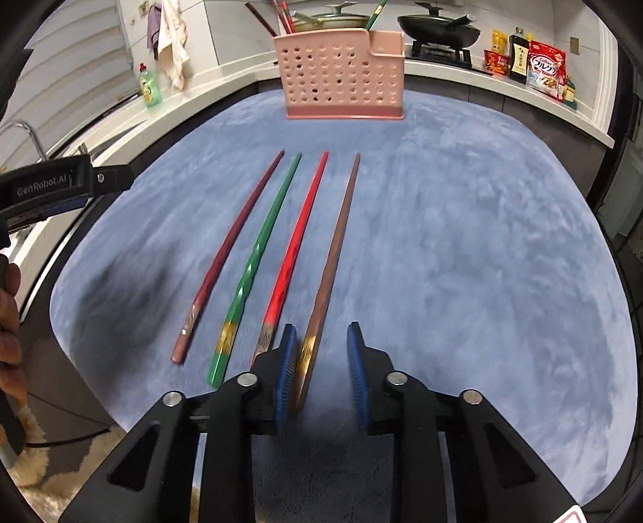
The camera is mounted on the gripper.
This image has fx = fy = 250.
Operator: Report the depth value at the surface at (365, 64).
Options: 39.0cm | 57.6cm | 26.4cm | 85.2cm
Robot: 26.4cm
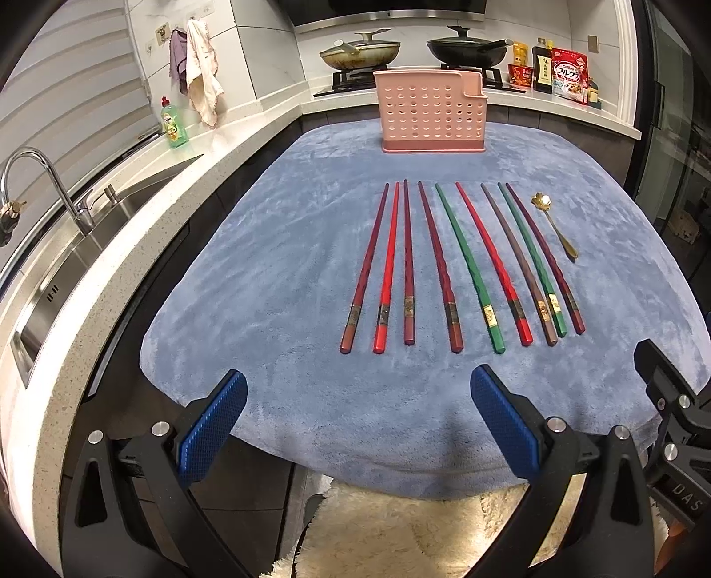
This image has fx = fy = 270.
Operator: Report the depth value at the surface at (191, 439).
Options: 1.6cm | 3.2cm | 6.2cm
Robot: 6.2cm
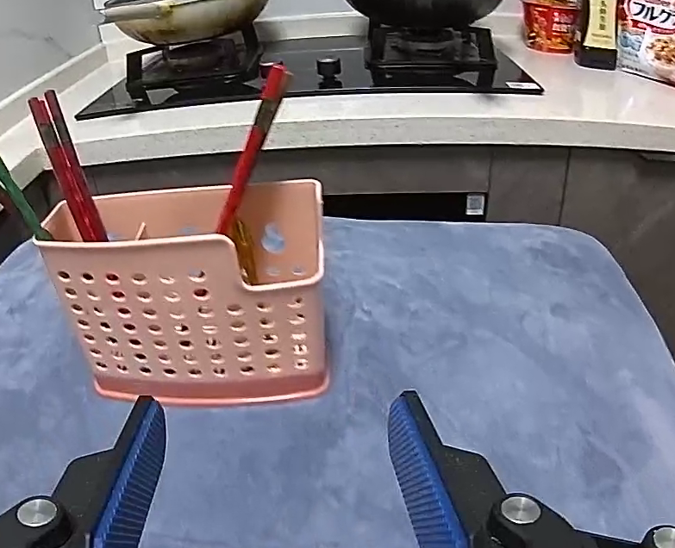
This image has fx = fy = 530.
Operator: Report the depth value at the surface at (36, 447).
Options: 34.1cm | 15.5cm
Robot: 34.1cm
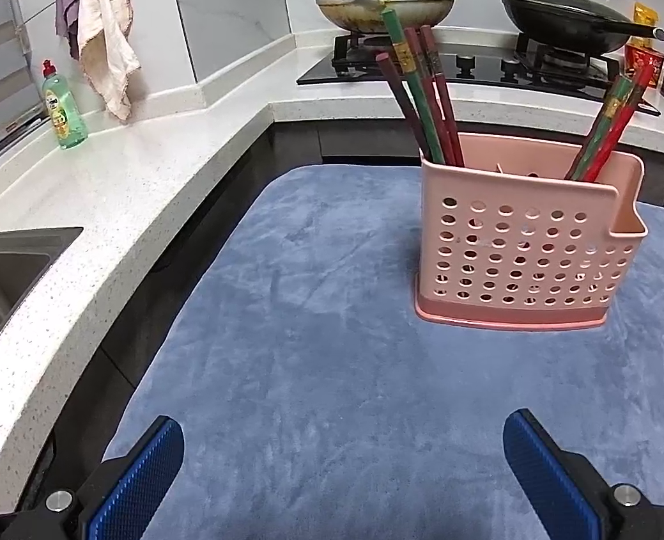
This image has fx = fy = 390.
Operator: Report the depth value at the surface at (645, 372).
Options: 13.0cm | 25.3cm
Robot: 25.3cm
